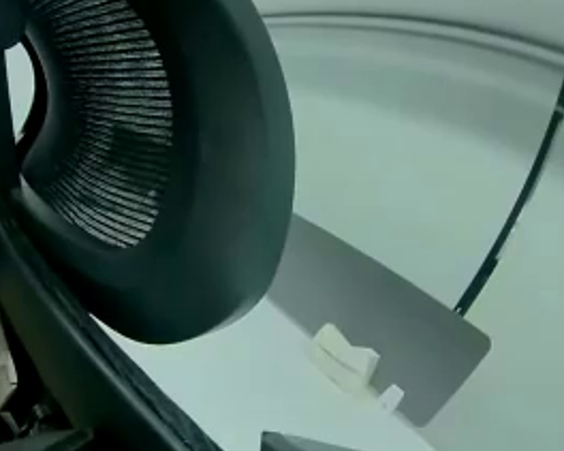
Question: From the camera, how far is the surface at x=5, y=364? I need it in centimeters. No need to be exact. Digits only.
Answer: 86

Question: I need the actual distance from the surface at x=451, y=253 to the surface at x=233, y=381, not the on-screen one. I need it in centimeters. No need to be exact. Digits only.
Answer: 70

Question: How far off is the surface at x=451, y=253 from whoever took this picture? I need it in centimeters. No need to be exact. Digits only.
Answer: 91

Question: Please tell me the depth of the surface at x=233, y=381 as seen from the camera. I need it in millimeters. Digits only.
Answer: 513

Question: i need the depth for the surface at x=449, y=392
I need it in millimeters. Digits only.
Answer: 580

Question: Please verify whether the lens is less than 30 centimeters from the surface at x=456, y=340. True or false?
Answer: false

